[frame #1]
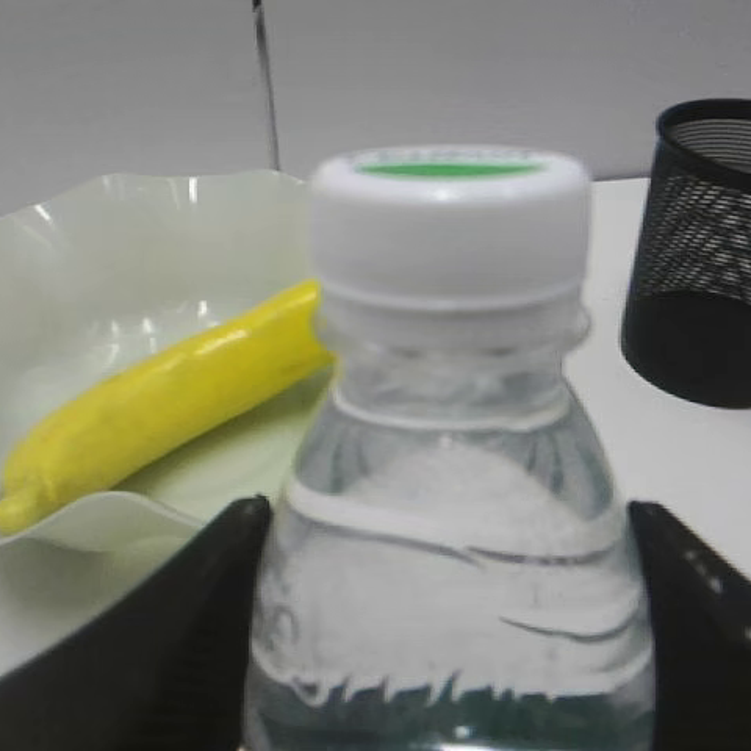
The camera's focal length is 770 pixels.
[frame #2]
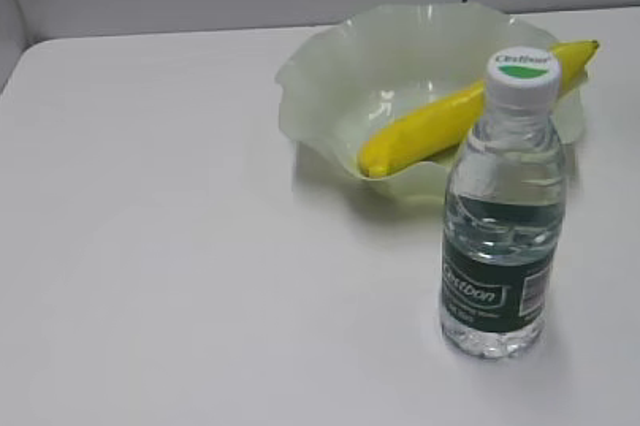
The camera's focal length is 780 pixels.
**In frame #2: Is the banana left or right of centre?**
right

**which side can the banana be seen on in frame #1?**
left

